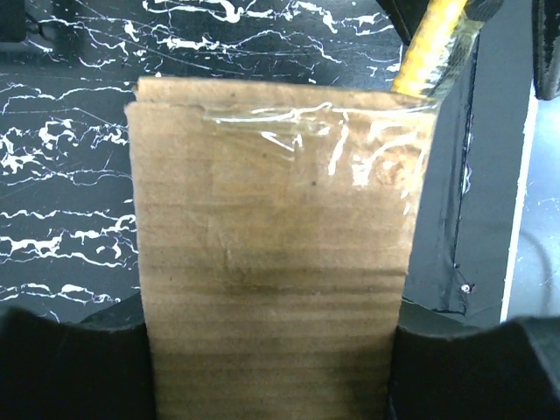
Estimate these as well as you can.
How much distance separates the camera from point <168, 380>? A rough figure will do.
3 in
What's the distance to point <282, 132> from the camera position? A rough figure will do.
2 in
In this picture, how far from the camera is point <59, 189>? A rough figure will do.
15 in
